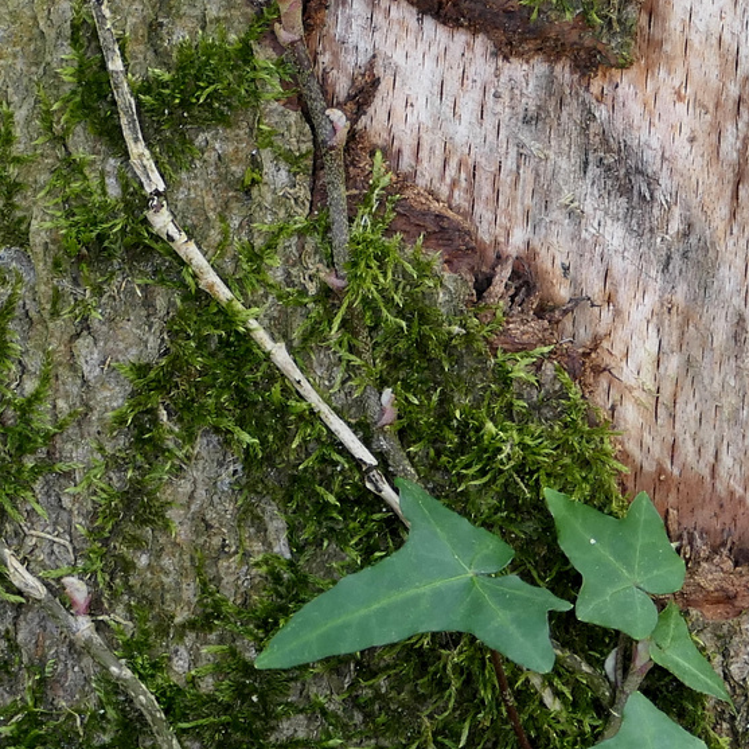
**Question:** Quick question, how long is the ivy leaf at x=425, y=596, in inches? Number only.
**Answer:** 2.2

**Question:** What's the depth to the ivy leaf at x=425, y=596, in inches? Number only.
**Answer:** 11.8

